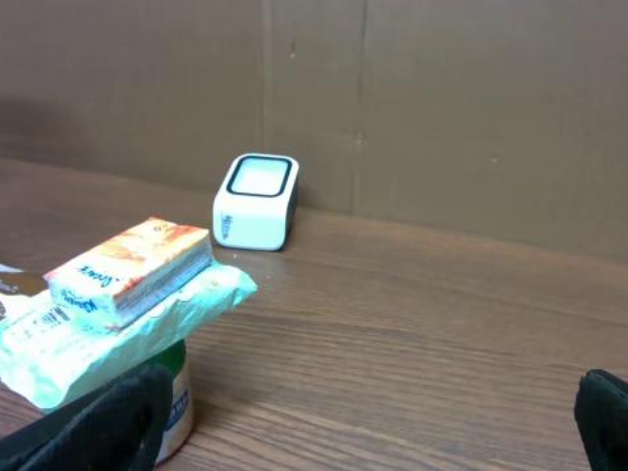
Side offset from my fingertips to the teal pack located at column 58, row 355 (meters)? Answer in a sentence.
Seen from the wrist camera, the teal pack located at column 58, row 355 is offset from the fingertips by 0.155 m left.
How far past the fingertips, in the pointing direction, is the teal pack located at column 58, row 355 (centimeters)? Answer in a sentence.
Looking down the gripper's axis, the fingertips are behind the teal pack located at column 58, row 355 by 8.9 cm.
